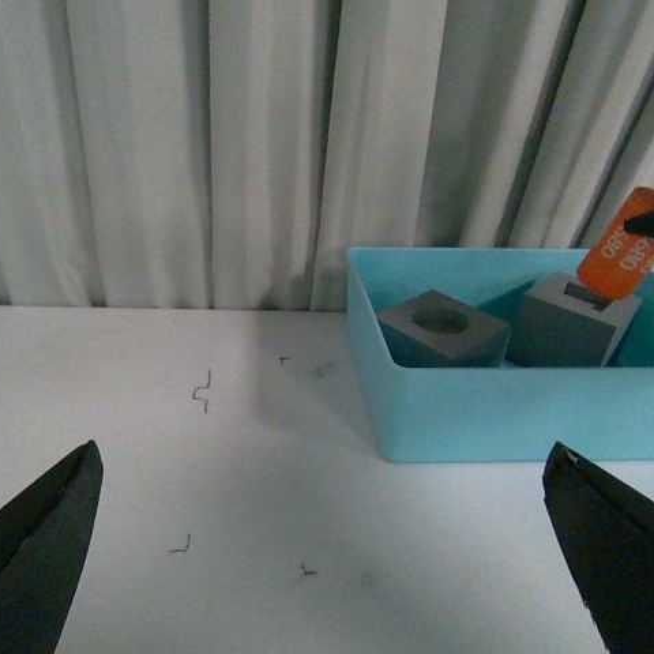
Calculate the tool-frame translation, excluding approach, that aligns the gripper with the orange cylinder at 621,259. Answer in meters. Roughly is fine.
0.22 meters right, 0.06 meters down
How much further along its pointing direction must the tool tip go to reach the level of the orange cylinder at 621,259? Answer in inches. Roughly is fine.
10 inches
